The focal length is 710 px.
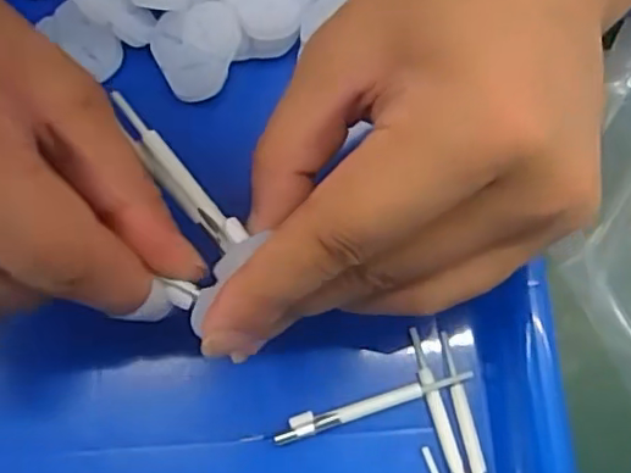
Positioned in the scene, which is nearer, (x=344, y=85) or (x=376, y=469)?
(x=344, y=85)

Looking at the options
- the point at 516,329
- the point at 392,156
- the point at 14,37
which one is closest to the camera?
the point at 392,156

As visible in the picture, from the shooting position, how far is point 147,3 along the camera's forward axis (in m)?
0.270

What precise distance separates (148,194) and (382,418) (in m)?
0.116

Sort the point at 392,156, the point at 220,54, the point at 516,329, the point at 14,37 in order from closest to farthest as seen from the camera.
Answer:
the point at 392,156 → the point at 14,37 → the point at 516,329 → the point at 220,54

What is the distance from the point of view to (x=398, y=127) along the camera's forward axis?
162 mm

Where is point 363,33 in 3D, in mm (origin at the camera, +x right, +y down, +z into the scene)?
(13, -54, 188)

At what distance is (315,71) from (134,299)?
81 mm

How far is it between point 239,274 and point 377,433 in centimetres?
9.7

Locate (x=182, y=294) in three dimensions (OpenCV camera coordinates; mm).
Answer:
(-39, 17, 205)

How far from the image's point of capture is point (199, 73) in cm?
26.8

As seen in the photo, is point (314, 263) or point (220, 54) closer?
point (314, 263)

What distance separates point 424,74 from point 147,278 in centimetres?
9.3

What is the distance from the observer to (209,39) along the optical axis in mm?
266

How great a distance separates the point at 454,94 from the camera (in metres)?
0.158

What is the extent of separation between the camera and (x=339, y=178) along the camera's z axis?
0.172m

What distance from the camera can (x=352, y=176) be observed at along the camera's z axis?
6.66 inches

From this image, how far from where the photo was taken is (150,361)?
0.290 metres

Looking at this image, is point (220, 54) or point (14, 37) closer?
point (14, 37)

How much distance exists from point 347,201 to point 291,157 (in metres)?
0.037

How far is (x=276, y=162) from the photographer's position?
0.661ft

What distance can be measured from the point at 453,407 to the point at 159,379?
12.0 cm

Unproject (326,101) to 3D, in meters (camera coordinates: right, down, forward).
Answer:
(0.003, -0.037, 0.194)
